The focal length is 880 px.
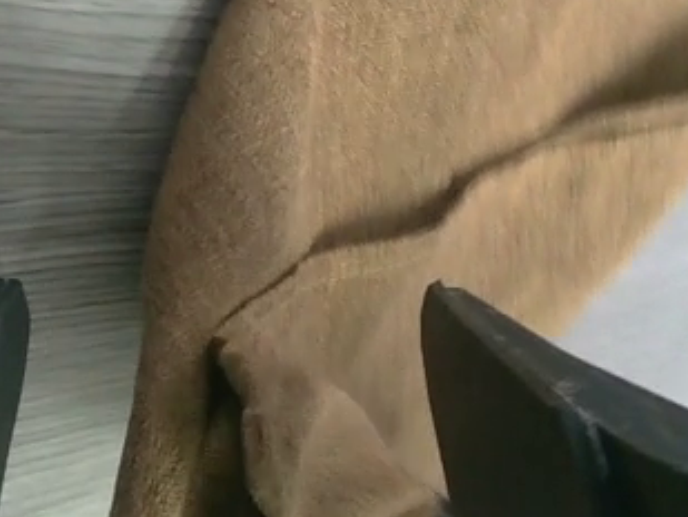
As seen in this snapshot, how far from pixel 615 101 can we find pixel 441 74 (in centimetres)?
10.7

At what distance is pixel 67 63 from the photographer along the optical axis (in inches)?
5.63

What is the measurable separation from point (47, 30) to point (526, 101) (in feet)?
0.517

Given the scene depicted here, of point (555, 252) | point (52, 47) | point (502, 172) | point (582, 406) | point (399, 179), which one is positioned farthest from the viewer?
point (555, 252)

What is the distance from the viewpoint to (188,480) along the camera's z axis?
6.81 inches

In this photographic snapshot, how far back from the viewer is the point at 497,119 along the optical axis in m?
0.249

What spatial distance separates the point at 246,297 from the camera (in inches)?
7.05

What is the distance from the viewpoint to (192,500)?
175 millimetres

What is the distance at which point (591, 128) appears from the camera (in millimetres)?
290

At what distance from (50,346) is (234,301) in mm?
37

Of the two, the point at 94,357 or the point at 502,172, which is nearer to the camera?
the point at 94,357

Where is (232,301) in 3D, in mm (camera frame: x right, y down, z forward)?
(-23, 9, 176)

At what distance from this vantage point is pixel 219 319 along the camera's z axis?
0.174m

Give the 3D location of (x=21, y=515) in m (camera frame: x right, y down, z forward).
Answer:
(-0.068, 0.054, 0.182)

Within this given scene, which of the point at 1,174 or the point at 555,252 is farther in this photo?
the point at 555,252

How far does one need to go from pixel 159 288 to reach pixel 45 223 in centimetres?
2.5

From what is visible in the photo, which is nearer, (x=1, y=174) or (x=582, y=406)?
(x=582, y=406)

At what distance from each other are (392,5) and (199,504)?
0.114m

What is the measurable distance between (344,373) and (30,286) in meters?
0.094

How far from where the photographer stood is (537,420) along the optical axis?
10.0 centimetres

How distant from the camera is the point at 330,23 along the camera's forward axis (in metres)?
0.178

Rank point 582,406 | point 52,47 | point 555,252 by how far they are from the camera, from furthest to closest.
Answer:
point 555,252
point 52,47
point 582,406

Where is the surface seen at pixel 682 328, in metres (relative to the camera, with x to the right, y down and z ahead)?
(0.186, 0.038, 0.512)
